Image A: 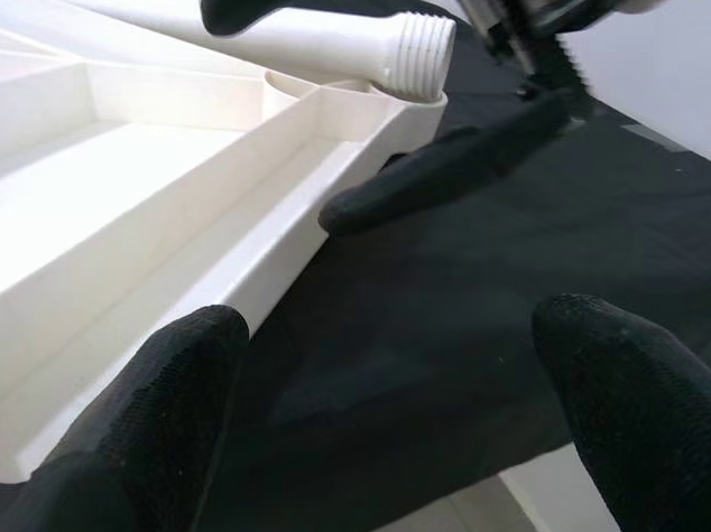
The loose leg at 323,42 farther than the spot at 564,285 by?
approximately 52 millimeters
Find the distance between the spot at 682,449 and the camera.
approximately 60 millimeters
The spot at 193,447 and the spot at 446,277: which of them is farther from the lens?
the spot at 446,277
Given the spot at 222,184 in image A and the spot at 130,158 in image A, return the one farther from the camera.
the spot at 130,158 in image A
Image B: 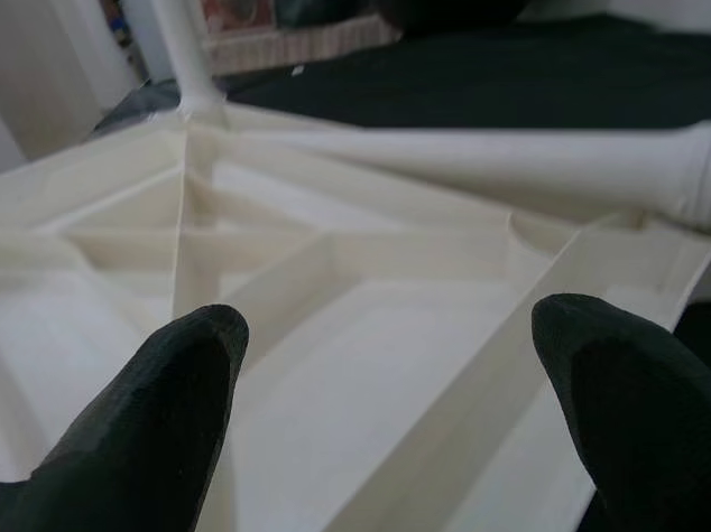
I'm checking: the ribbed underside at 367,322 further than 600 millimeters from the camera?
no
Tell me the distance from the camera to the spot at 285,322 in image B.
approximately 257 millimeters
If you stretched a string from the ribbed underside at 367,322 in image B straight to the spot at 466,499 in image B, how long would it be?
approximately 111 millimeters
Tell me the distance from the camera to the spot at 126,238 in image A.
approximately 170 millimeters
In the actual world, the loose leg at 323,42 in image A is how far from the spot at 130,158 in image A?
approximately 143 millimeters
